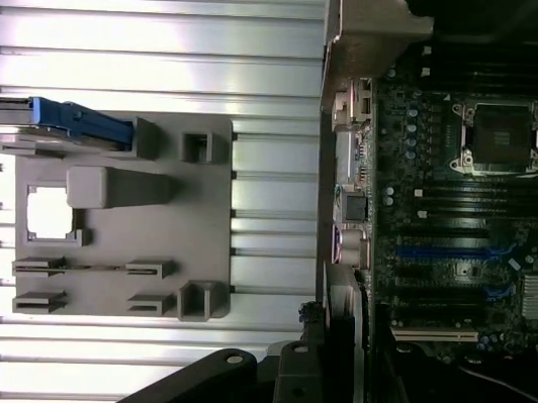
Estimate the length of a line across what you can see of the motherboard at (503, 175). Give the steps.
Actual span ≈ 30.5 cm
Opposite edges: (499, 352), (507, 49)
Span in pixels = √((507 - 499)² + (352 - 49)²) = 303 px
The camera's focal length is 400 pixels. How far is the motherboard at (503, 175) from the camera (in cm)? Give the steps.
Distance = focal length × actual span / span in pixels = 400 × 30.5 / 303 = 40.3 cm
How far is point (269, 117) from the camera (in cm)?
40.8
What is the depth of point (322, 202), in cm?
39.7
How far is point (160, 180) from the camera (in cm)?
38.1
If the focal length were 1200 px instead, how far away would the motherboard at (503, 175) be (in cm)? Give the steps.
Distance = focal length × actual span / span in pixels = 1200 × 30.5 / 303 = 120.8 cm
